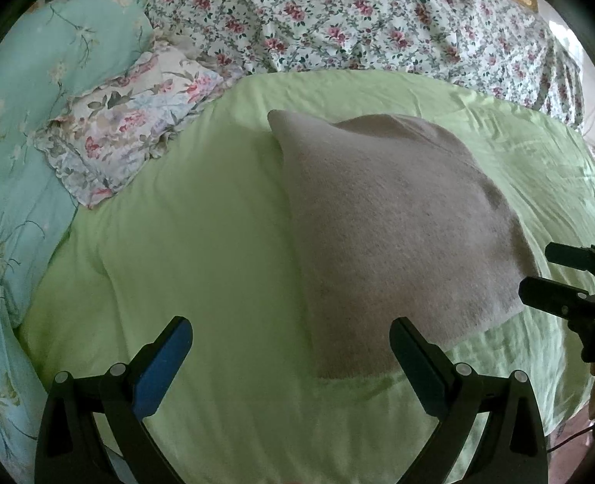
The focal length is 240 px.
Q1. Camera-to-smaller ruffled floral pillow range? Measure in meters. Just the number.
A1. 0.305

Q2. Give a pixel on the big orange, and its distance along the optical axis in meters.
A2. No big orange in this image

